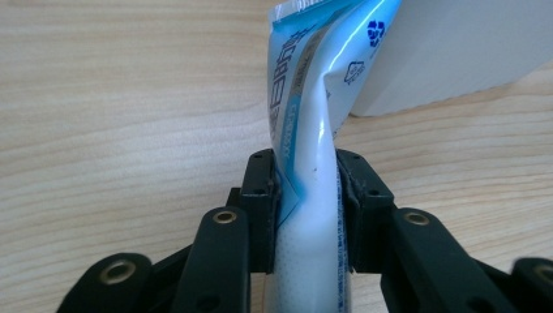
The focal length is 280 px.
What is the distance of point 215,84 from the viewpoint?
0.579 ft

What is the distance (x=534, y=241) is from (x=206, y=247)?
7.56 inches

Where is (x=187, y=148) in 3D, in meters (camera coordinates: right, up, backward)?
(-0.051, 0.005, -0.162)

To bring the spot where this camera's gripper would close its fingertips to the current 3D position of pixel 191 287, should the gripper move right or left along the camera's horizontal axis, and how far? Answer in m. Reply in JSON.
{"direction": "left", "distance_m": 0.025}

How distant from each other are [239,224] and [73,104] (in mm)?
153

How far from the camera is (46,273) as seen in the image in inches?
5.36

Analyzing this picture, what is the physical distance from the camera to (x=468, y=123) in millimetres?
182

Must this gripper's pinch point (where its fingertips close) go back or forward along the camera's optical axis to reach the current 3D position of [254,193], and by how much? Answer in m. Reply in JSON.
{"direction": "back", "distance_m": 0.037}

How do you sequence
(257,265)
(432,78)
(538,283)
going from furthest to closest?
(432,78)
(257,265)
(538,283)

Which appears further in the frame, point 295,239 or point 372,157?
point 372,157

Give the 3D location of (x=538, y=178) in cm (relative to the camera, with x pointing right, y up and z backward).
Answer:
(16.1, -1.3, -17.3)

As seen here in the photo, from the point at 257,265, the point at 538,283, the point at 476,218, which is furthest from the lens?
the point at 476,218

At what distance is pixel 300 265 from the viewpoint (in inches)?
2.77

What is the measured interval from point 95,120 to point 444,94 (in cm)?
20.6

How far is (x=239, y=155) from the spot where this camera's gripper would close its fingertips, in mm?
59

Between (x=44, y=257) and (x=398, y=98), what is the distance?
19.9cm

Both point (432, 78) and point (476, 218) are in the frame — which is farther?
point (476, 218)

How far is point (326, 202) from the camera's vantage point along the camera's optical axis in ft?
0.243

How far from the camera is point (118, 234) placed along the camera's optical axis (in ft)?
0.474

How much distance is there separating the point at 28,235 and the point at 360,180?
0.537ft

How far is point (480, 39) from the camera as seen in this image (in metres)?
0.116

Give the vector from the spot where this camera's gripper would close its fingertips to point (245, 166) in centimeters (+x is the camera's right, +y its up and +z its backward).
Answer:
(-2.7, 0.2, -4.8)

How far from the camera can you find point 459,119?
0.598 feet

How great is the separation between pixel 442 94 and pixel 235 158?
0.129m

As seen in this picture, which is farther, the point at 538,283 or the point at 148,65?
the point at 148,65

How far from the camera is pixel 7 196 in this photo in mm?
146

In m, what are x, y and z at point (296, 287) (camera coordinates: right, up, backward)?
(0.005, -0.032, -0.068)
